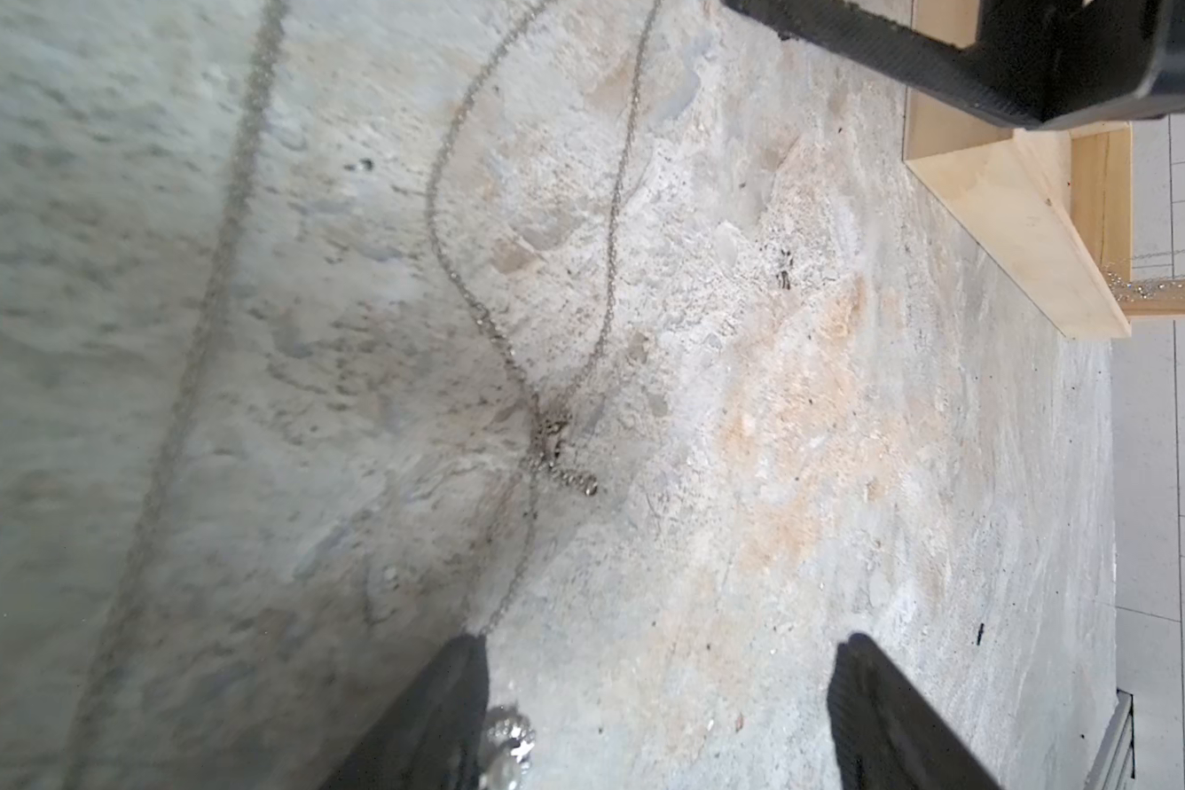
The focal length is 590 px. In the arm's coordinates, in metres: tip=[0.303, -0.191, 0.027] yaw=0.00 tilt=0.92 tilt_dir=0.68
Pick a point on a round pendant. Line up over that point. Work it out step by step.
Round pendant: pixel (505, 749)
Where the gripper would land: (569, 611)
Error right in the picture: about -0.013 m
Error up in the picture: about -0.018 m
Picture right, in the arm's axes = (cos(yaw), sin(yaw)) = (cos(0.00), sin(0.00)) = (1.000, 0.000)
Picture up, in the arm's axes = (-sin(yaw), cos(yaw)) = (0.000, 1.000)
Move = error right * picture right + error up * picture up = -0.013 * (1.000, 0.000) + (-0.018) * (0.000, 1.000) = (-0.013, -0.018) m
New position = tip + move = (0.303, -0.191) + (-0.013, -0.018) = (0.290, -0.209) m
Distance to move = sqrt((-0.013)^2 + (-0.018)^2) = 0.022 m
Lined up to begin with (within 0.02 m)? 0.022 >= 0.02, so no
